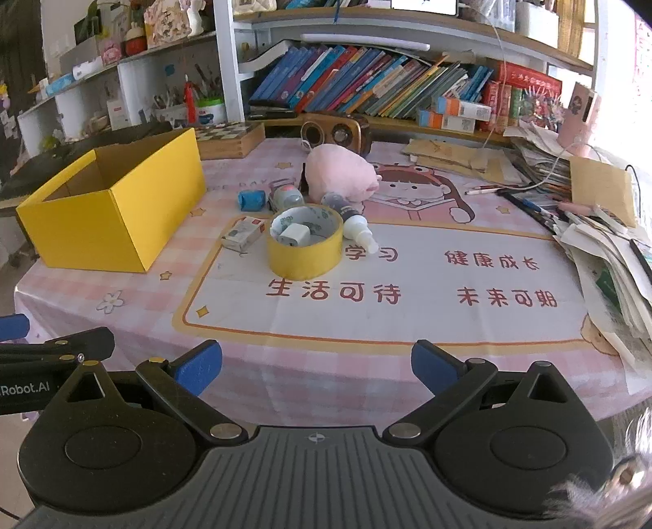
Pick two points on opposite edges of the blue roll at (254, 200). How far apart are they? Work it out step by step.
Physical size ~ 4.2 cm
Endpoints: (238, 200), (267, 200)
Size in the image = 267 - 238 = 29 px
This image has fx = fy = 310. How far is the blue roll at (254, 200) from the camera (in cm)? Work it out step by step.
Distance from the camera = focal length * physical size / size in the image = 310 * 4.2 / 29 = 44.9 cm
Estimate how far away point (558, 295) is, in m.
0.283
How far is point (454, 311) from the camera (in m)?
0.280
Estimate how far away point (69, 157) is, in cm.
70.6
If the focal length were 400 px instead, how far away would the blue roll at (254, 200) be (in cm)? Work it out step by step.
Distance from the camera = focal length * physical size / size in the image = 400 * 4.2 / 29 = 57.9 cm
